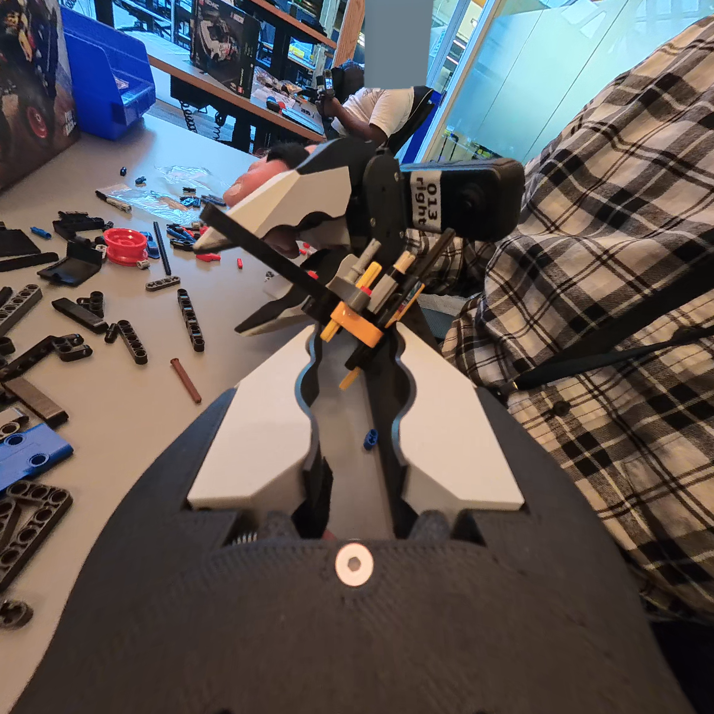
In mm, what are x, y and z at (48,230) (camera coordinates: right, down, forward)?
(-271, -112, 264)

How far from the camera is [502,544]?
0.055 m

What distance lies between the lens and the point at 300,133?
139.8 cm

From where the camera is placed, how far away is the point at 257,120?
142.7cm

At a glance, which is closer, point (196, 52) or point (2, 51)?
point (2, 51)

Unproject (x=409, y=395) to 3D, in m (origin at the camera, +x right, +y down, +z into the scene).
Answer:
(0.017, 0.012, 0.096)

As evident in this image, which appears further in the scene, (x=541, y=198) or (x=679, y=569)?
(x=541, y=198)

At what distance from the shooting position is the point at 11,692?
0.104 m

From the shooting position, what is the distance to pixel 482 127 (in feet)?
10.748

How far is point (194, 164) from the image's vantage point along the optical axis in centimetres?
48.6

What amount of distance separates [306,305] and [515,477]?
0.098 m

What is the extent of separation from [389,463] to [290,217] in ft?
0.570

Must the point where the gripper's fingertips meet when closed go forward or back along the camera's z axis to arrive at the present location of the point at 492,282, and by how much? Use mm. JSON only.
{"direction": "forward", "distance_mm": 154}

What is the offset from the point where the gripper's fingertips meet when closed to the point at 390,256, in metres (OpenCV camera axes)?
(0.025, -0.062, 0.078)

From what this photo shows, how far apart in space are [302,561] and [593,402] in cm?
23.8

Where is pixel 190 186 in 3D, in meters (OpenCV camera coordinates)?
(-0.237, -0.243, 0.426)

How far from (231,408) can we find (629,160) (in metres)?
0.341

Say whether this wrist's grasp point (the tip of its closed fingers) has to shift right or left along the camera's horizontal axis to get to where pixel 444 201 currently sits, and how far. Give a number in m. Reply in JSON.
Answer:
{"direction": "right", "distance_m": 0.059}

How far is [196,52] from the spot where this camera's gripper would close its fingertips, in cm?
204.1

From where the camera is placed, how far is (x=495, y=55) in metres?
3.073

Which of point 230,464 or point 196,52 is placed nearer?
point 230,464

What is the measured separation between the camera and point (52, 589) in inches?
4.87

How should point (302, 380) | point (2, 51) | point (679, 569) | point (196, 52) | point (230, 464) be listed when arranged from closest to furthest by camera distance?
point (230, 464) < point (302, 380) < point (679, 569) < point (2, 51) < point (196, 52)

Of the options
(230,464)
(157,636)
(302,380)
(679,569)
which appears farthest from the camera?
(679,569)

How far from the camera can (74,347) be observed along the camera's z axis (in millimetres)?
191

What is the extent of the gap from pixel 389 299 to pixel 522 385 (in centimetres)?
17.9

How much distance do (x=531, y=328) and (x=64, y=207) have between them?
1.493ft
